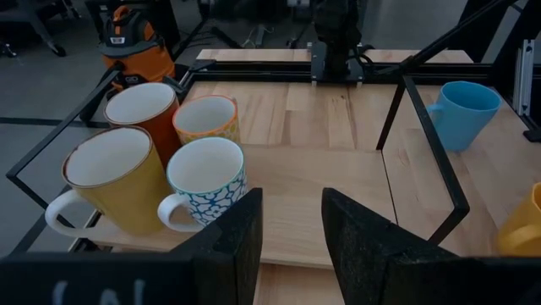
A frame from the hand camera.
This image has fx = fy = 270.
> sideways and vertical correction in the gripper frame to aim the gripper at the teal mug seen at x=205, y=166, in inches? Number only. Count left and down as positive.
3.3, 2.3
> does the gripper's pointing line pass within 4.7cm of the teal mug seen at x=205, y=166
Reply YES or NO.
NO
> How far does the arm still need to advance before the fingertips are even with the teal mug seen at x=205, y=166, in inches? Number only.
7.0
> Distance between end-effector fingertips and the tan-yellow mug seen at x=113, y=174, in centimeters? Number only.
24.2
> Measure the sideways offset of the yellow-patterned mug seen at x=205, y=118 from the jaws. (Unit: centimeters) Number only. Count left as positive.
9.9
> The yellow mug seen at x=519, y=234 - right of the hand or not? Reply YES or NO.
YES
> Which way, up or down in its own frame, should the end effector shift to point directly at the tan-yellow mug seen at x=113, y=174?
down
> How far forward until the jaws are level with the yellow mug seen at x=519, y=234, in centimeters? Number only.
16.5
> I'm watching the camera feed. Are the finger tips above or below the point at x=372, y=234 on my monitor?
above
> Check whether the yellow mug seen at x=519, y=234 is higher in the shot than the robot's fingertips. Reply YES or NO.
NO
